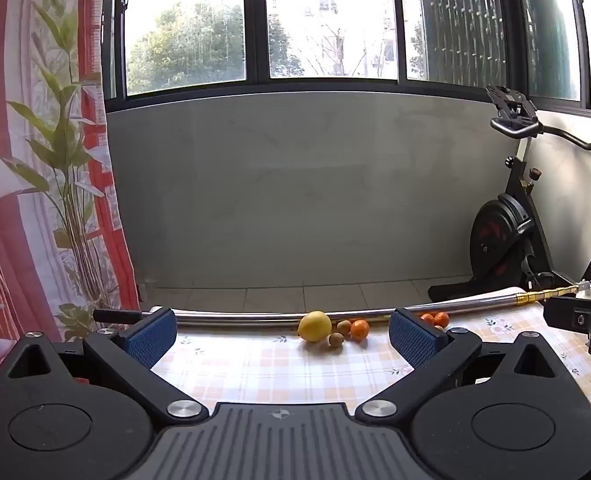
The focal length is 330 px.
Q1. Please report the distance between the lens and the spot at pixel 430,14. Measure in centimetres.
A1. That's 139cm.

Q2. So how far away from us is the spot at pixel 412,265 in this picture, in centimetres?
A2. The camera is 171cm from the spot at pixel 412,265.

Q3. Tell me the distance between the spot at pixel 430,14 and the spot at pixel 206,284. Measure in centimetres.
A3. 193cm or so.

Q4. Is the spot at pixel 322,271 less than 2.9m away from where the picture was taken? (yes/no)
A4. yes

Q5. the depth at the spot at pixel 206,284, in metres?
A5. It's roughly 1.72m from the lens.

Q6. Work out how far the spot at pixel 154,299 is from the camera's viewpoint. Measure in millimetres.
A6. 1623mm, roughly.

